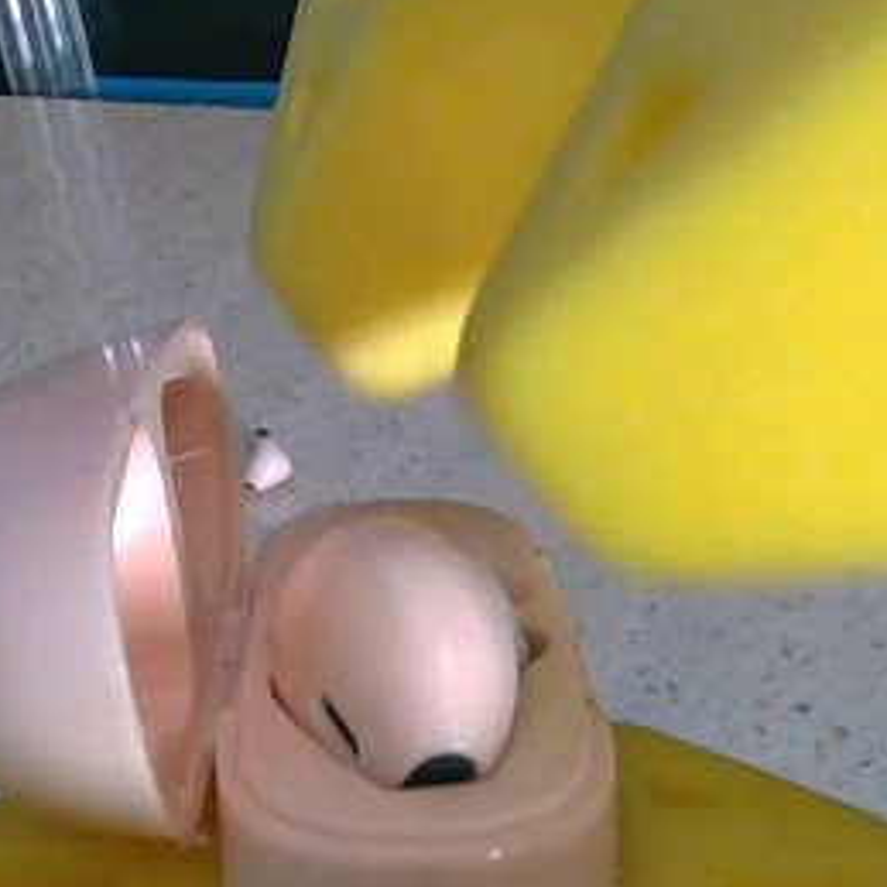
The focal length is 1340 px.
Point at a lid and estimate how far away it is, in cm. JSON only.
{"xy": [66, 529], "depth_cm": 6.1}
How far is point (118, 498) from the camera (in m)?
0.06
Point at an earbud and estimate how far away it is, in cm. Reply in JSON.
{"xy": [398, 648], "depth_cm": 6.4}
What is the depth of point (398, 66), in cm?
8.7
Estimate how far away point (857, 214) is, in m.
0.05
